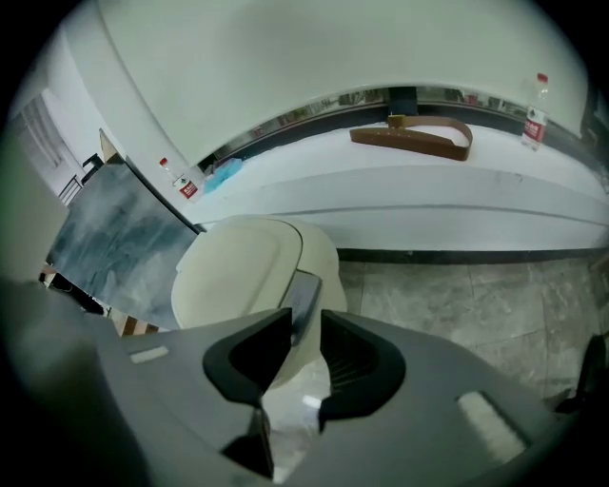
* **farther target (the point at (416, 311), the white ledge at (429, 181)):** point at (416, 311)
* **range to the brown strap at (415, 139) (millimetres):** 190
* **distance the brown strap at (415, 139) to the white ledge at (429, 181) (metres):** 0.08
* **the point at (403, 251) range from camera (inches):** 17
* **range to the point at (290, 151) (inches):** 17
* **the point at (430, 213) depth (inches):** 10
